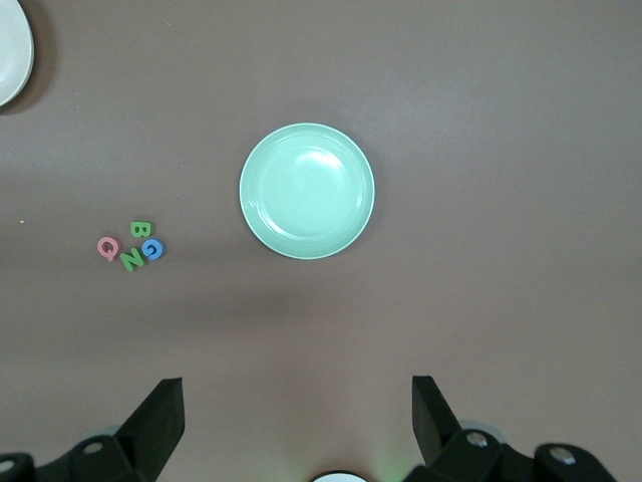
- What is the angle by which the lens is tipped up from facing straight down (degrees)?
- 9 degrees
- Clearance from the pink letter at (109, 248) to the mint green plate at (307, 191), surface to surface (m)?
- 0.206 m
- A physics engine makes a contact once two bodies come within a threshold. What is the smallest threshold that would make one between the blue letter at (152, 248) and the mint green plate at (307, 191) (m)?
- 0.141 m
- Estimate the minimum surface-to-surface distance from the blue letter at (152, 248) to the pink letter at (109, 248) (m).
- 0.033 m
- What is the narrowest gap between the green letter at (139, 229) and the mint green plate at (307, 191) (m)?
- 0.150 m
